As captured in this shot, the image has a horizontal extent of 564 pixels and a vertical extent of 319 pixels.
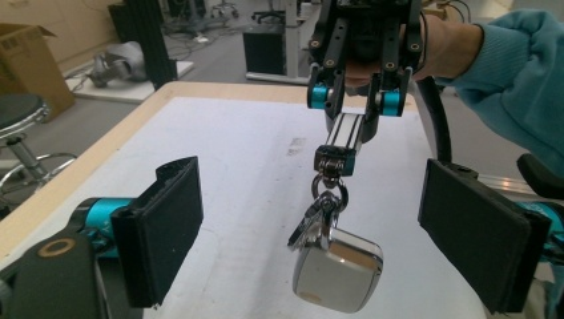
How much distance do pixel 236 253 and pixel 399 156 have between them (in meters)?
0.282

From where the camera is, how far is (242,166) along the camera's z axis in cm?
43.6

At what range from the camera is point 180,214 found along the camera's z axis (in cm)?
8.0

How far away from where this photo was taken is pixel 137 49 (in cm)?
210.8

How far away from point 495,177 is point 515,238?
164.6cm

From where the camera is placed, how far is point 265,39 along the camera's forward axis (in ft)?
6.751

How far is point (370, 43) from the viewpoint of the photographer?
0.235m

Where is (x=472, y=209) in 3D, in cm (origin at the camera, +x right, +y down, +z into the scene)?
(4.9, 1.3, 7.4)

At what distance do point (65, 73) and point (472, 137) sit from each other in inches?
123.38

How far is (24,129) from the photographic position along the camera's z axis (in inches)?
39.21

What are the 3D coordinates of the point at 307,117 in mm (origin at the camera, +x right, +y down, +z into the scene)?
(48, -78, 539)

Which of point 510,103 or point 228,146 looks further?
point 228,146

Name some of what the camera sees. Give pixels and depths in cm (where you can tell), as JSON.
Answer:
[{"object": "silver key fob", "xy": [339, 270]}, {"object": "flat silver metal bar", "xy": [346, 137], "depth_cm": 16.2}, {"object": "ring", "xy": [329, 193]}]

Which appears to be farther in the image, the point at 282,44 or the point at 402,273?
the point at 282,44

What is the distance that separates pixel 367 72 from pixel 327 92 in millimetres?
84

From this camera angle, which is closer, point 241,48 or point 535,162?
point 535,162

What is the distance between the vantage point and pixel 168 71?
1386mm

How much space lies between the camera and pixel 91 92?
214.2 cm
